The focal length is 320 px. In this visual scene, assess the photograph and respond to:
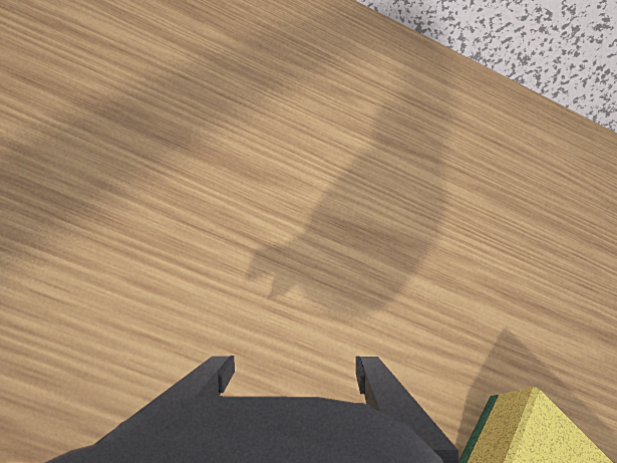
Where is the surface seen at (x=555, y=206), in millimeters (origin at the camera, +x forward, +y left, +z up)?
(336, -257, 26)

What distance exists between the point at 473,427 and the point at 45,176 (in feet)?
0.899

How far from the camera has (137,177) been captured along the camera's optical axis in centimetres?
19.9

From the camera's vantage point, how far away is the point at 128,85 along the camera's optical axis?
0.240 meters

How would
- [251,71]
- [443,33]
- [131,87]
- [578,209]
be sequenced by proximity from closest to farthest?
[131,87], [251,71], [578,209], [443,33]

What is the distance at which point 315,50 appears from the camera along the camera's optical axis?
361 mm

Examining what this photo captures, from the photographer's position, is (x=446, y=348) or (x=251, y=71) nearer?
(x=446, y=348)

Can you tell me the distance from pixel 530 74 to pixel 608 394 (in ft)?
1.546

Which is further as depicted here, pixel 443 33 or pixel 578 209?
pixel 443 33

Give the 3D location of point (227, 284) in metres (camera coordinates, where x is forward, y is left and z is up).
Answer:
(0.179, 0.045, -0.029)

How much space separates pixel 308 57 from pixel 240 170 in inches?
7.54

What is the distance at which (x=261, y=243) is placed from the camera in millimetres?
200

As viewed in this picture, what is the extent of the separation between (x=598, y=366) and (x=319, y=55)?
372 mm

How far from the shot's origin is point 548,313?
9.61 inches

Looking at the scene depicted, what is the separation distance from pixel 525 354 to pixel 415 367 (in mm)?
89

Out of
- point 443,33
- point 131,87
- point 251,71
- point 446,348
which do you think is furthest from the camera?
point 443,33

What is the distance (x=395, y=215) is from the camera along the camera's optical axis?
0.252m

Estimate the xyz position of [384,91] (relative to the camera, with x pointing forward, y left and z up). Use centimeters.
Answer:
(35.8, -8.4, 15.4)

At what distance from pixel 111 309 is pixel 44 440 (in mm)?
53

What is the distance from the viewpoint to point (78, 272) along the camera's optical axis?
0.159 metres

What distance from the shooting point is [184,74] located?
267mm

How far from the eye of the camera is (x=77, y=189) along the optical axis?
0.183m

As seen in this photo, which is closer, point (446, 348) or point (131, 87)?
point (446, 348)
